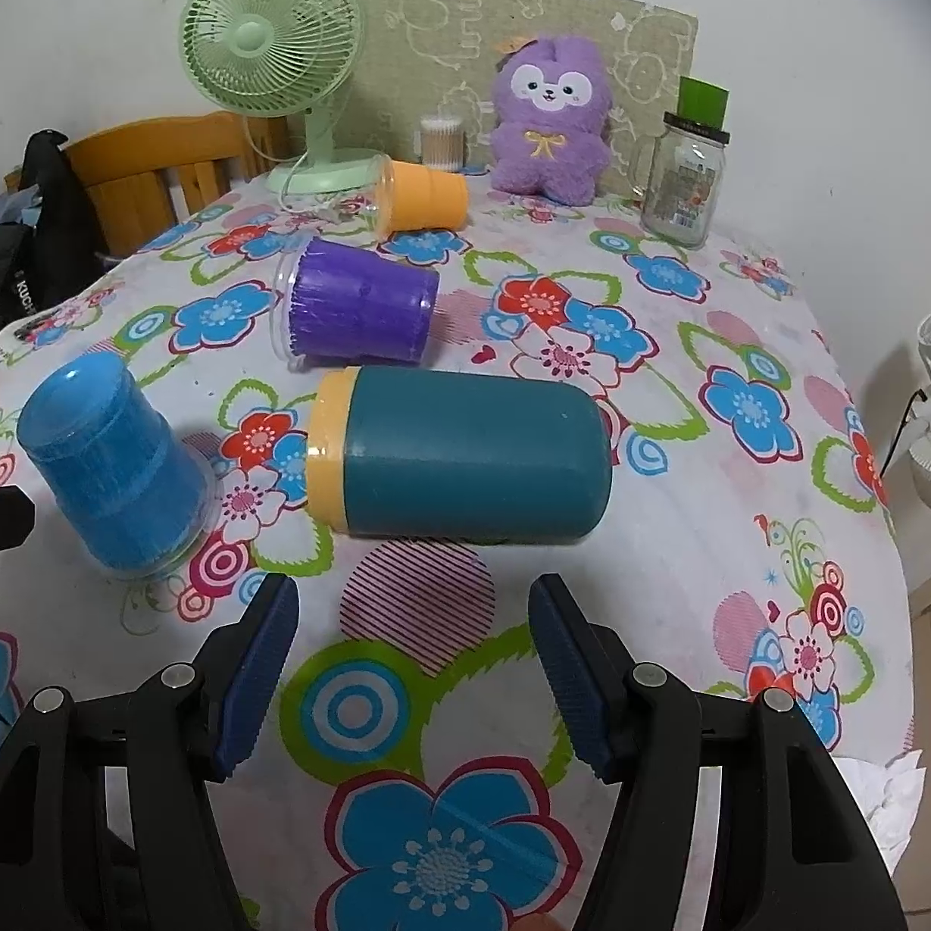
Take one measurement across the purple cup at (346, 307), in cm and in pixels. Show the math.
Real size ≈ 7.1 cm
Edges: (291, 295), (430, 327)
Size in pixels = √((430 − 291)² + (327 − 295)²) = 143 px
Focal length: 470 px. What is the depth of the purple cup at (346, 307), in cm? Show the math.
Depth = focal length × real size / size in pixels = 470 × 7.1 / 143 = 23.3 cm
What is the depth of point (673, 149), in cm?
33.0
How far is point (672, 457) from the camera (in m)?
0.21
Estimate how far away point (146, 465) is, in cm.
15.6
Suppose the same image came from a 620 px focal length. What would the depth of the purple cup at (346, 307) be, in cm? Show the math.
Depth = focal length × real size / size in pixels = 620 × 7.1 / 143 = 30.8 cm
